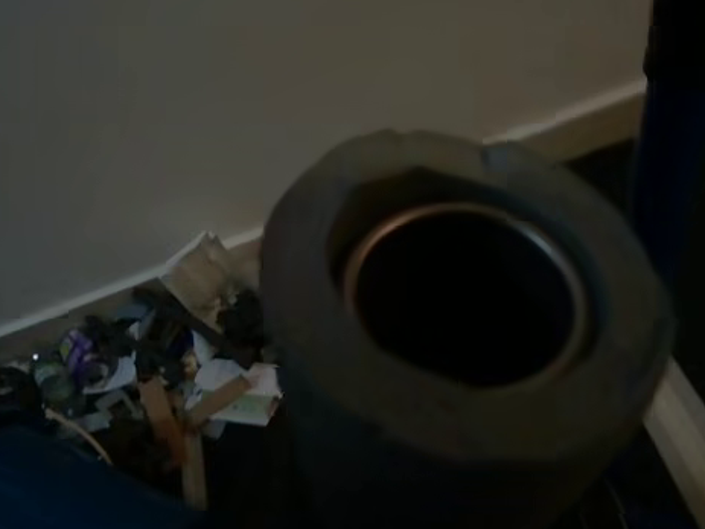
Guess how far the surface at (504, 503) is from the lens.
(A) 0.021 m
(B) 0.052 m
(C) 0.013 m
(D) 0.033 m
(B) 0.052 m

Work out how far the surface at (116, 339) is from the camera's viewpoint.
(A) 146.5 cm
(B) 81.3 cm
(B) 81.3 cm

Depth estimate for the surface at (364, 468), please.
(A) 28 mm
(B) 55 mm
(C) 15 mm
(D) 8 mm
(B) 55 mm

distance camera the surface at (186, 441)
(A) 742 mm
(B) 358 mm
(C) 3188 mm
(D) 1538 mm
(A) 742 mm

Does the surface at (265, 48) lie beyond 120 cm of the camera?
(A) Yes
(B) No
(B) No

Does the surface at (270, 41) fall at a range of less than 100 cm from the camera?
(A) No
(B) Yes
(B) Yes

